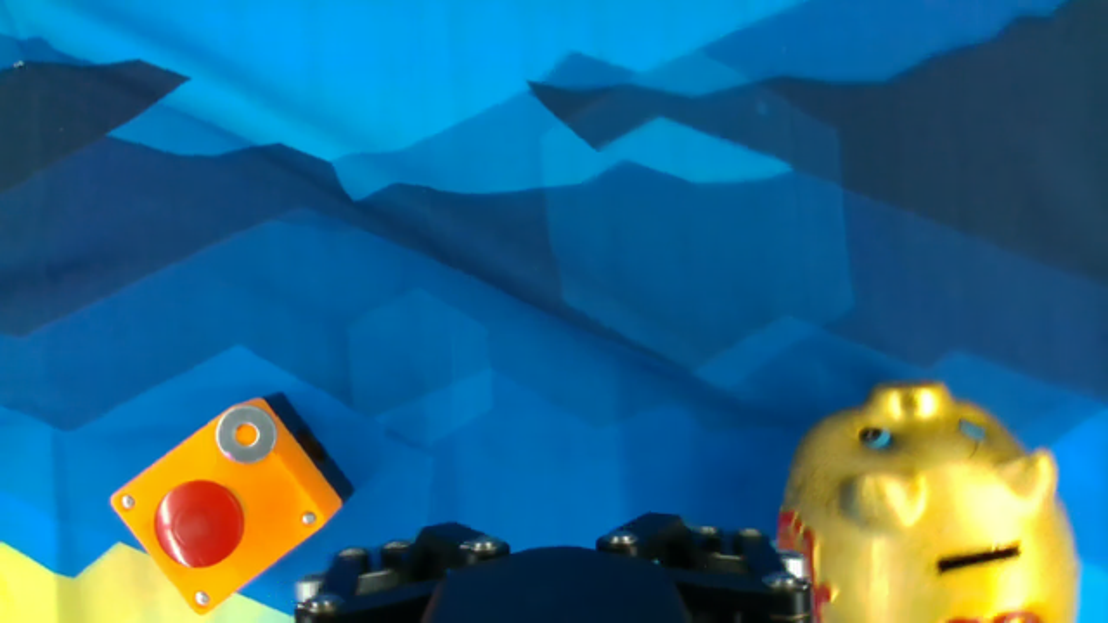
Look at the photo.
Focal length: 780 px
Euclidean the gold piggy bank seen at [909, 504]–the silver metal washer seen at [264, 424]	29 cm.
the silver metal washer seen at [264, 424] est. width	3 cm.
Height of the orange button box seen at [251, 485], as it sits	8 cm.
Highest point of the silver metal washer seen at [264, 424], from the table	6 cm.
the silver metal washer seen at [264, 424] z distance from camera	37 cm.
